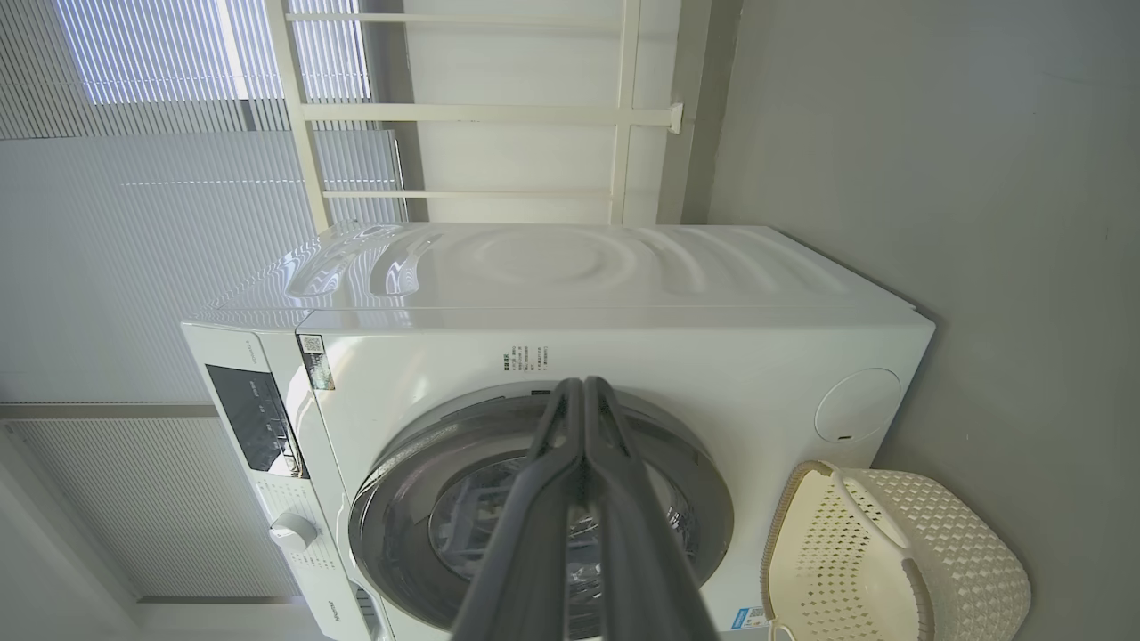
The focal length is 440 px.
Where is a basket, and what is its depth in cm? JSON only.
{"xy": [920, 555], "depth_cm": 35.9}
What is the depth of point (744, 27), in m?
0.977
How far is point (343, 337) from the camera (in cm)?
41.9
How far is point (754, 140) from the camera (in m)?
0.924
